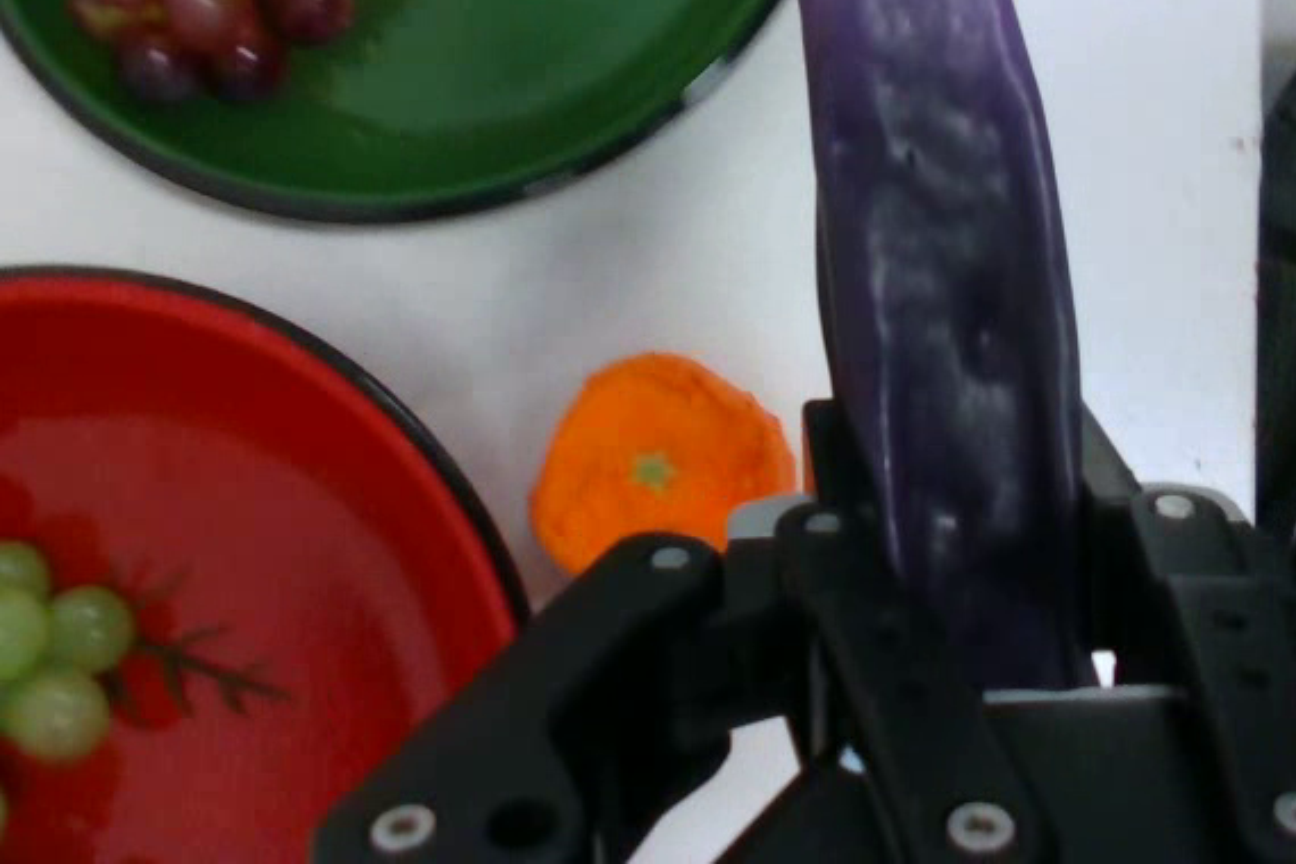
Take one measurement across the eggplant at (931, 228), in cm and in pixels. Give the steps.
Real span ≈ 2.9 cm
Endpoints: (817, 241), (1059, 214)
Span in the image = sqrt((1059 - 817)^2 + (241 - 214)^2) = 244 px
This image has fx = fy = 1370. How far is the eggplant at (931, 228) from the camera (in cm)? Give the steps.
Distance from the camera = focal length * real span / span in the image = 1370 * 2.9 / 244 = 16.3 cm
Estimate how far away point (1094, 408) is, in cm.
33.7
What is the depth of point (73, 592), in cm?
32.0
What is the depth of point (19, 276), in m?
0.318
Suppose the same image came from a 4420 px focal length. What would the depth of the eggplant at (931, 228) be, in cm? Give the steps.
Distance from the camera = focal length * real span / span in the image = 4420 * 2.9 / 244 = 52.5 cm
